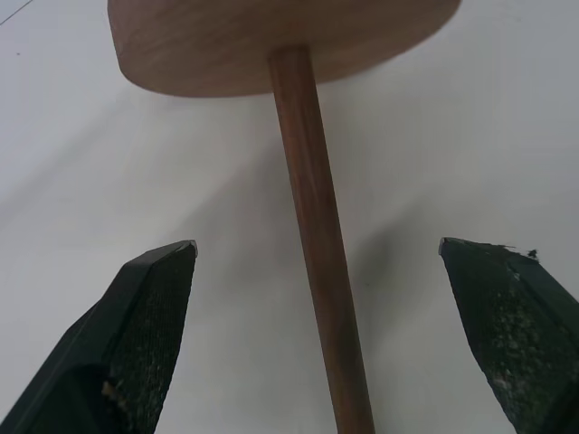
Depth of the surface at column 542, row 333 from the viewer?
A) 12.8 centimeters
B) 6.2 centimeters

B

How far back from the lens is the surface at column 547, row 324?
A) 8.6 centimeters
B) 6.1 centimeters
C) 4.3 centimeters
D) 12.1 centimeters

B

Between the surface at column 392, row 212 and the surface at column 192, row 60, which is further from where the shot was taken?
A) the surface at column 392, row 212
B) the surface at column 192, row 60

A

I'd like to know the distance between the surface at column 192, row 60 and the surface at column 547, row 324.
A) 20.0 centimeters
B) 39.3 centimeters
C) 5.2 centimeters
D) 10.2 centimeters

D

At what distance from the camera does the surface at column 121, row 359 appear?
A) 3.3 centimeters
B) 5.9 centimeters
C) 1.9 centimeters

B

